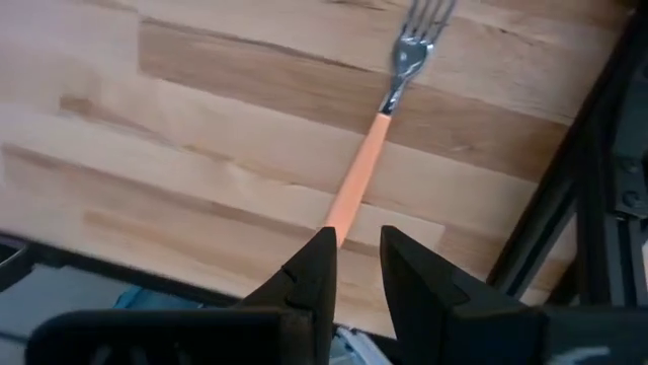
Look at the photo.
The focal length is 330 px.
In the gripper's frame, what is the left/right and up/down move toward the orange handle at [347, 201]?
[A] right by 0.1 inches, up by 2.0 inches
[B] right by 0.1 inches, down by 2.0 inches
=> [B] right by 0.1 inches, down by 2.0 inches
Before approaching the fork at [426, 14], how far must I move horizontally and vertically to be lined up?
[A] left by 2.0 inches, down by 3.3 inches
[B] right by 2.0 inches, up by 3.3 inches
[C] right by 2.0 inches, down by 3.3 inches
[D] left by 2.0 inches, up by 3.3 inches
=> [B] right by 2.0 inches, up by 3.3 inches
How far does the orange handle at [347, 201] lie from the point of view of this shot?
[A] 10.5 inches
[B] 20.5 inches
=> [A] 10.5 inches
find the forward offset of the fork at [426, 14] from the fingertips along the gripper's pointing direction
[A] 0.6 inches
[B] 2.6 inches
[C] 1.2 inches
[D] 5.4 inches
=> [D] 5.4 inches
